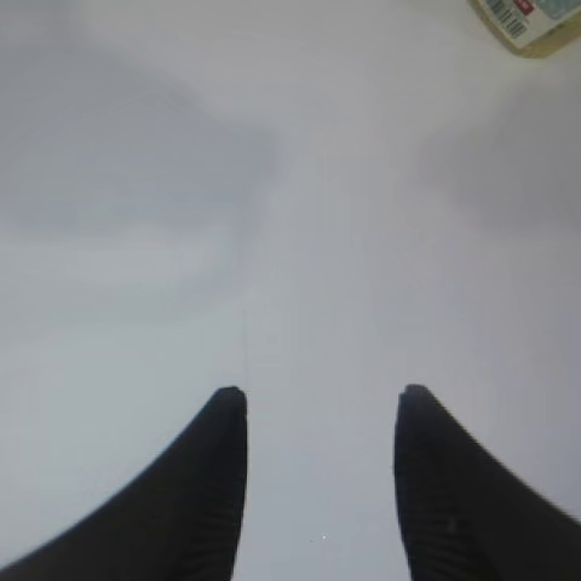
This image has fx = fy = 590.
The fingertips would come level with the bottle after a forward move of 15.0 cm.
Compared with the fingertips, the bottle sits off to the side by 8.3 cm to the right.
